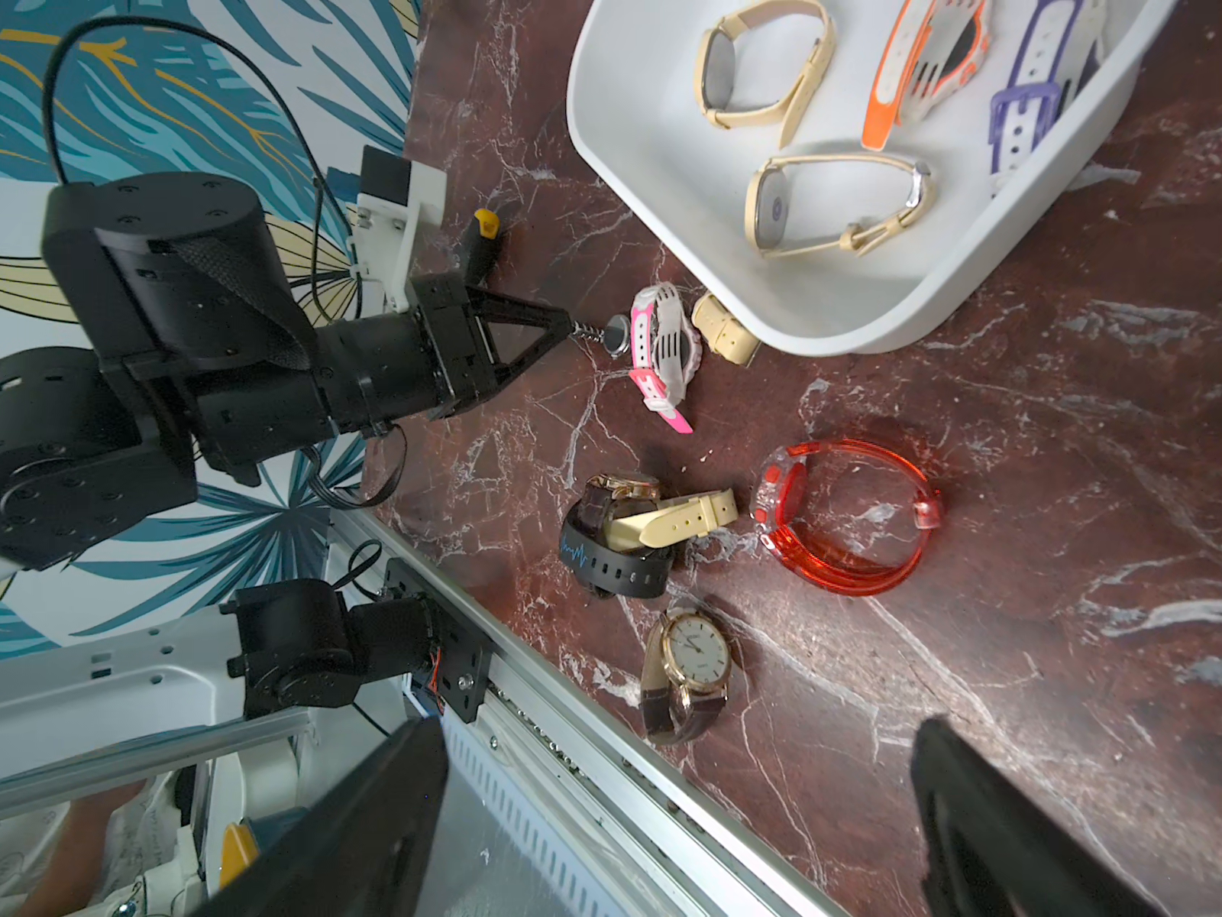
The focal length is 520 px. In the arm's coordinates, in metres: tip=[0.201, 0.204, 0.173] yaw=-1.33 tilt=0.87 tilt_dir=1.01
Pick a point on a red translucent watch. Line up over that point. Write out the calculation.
Red translucent watch: pixel (821, 562)
Where the gripper would land: (916, 615)
Error right in the image ≈ -0.041 m
Error up in the image ≈ 0.019 m
Image right, in the arm's axes = (cos(yaw), sin(yaw)) = (cos(-1.33), sin(-1.33)) = (0.238, -0.971)
Image up, in the arm's axes = (-sin(yaw), cos(yaw)) = (0.971, 0.238)
Move = error right · image right + error up · image up = -0.041 · (0.238, -0.971) + 0.019 · (0.971, 0.238) = (0.009, 0.044) m
Target = tip + move = (0.201, 0.204) + (0.009, 0.044) = (0.210, 0.248) m
Distance to move = √(0.009² + 0.044²) = 0.045 m
Lined up to begin with (within 0.02 m)? 0.045 ≥ 0.02, so no
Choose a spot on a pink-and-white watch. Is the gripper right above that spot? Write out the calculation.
Pink-and-white watch: pixel (663, 335)
Where the gripper would land: (916, 615)
Error right in the image ≈ -0.115 m
Error up in the image ≈ 0.130 m
Image right, in the arm's axes = (cos(yaw), sin(yaw)) = (cos(-1.33), sin(-1.33)) = (0.238, -0.971)
Image up, in the arm's axes = (-sin(yaw), cos(yaw)) = (0.971, 0.238)
Move = error right · image right + error up · image up = -0.115 · (0.238, -0.971) + 0.130 · (0.971, 0.238) = (0.099, 0.143) m
Target = tip + move = (0.201, 0.204) + (0.099, 0.143) = (0.300, 0.347) m
Distance to move = √(0.099² + 0.143²) = 0.174 m
Lined up (within 0.02 m)? 0.174 ≥ 0.02, so no
